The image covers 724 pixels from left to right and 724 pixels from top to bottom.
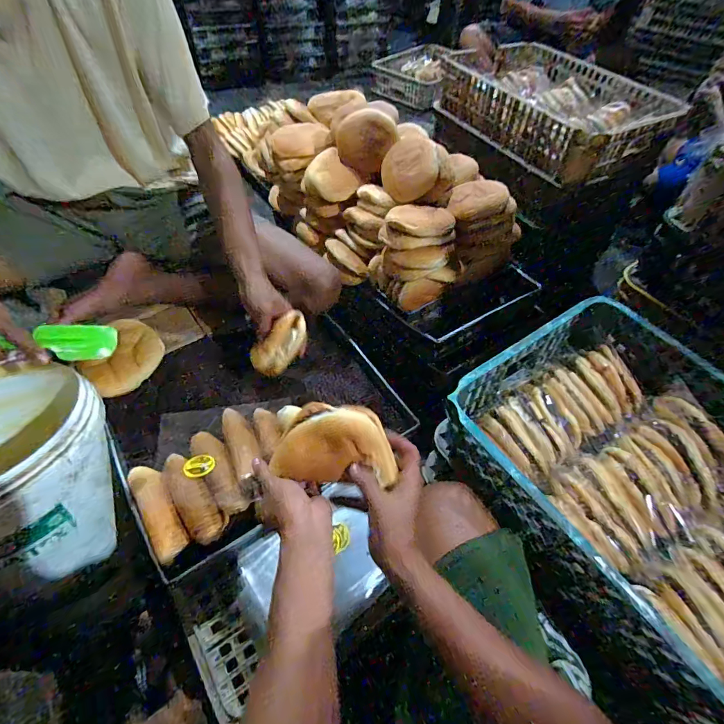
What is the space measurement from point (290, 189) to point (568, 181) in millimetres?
724

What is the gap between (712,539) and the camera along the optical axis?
575 millimetres

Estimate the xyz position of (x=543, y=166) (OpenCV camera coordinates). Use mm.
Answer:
(480, -517, 1068)

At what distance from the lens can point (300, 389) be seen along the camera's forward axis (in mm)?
775

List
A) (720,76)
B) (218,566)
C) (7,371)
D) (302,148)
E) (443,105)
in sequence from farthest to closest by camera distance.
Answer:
(720,76), (443,105), (302,148), (7,371), (218,566)

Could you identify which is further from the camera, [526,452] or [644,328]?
[644,328]

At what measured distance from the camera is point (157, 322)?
33.81 inches

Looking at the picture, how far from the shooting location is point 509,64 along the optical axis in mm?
1422

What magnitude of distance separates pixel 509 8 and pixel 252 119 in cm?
137.0

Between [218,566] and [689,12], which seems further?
[689,12]

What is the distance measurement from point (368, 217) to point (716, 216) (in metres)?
0.63

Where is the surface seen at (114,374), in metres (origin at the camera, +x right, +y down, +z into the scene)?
(-0.452, 0.023, 0.735)

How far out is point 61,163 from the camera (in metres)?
0.71

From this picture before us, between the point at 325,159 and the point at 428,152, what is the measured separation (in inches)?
9.80

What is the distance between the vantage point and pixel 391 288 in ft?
3.05

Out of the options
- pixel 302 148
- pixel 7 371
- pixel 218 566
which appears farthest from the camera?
pixel 302 148

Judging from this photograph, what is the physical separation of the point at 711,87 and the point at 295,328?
1.78 metres

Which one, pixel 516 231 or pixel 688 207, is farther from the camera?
pixel 516 231

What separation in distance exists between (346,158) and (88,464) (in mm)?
868

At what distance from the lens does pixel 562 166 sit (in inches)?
40.52

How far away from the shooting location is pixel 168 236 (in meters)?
0.86

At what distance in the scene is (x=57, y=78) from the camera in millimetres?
632

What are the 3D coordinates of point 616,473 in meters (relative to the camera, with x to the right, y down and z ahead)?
(0.399, 0.174, 0.632)
